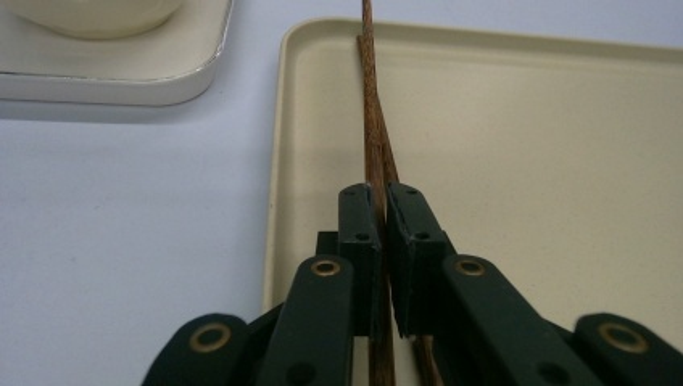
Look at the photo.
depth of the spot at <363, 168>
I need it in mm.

148 mm.

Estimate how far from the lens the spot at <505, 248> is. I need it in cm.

The depth is 13.4 cm.

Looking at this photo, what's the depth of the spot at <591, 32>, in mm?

Approximately 267 mm.

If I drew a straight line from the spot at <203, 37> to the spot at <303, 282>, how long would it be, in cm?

Estimated: 17.9 cm.

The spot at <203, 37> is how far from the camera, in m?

Estimated at 0.194 m.

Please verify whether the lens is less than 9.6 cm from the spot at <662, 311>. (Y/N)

N

